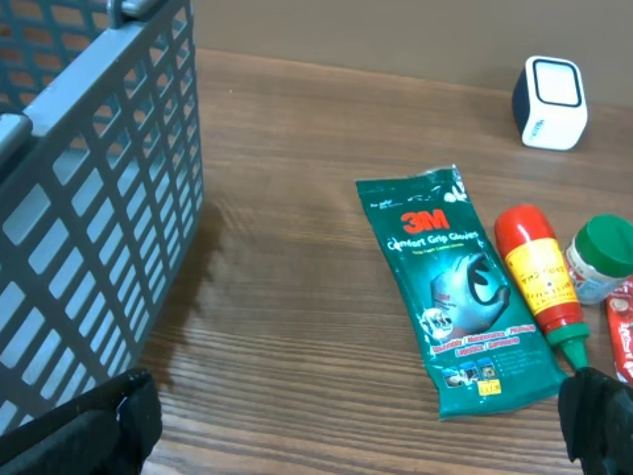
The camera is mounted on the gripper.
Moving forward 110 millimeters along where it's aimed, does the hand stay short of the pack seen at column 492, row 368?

Yes

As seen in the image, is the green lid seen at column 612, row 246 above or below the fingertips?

Above

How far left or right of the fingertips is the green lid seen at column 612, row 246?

Right 24.4 centimeters

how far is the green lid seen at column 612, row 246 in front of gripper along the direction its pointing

30.8 centimeters

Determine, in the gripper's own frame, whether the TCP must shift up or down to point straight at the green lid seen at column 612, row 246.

Down

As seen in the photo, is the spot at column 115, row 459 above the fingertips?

No

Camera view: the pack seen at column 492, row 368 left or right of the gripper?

Right

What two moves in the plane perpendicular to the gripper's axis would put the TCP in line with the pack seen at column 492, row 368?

Right 11.4 centimeters; down 20.6 centimeters

